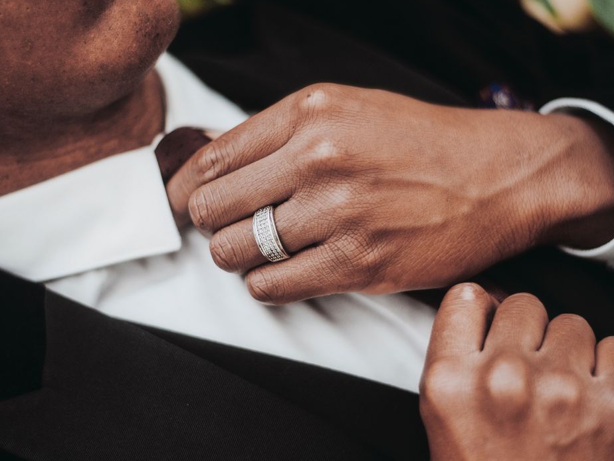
Prompt: How long is the silver ring @ column 268, row 235 in reality?
[A] 21 mm [B] 10 mm [C] 46 mm
Response: [A] 21 mm

Prompt: Can you tell how far the white shirt collar is from the camera?
[A] 160 mm [B] 85 mm [C] 300 mm
Response: [C] 300 mm

Prompt: Distance of the silver ring @ column 268, row 235 from the lens?
[A] 263 mm [B] 57 mm [C] 123 mm [D] 563 mm
Response: [A] 263 mm

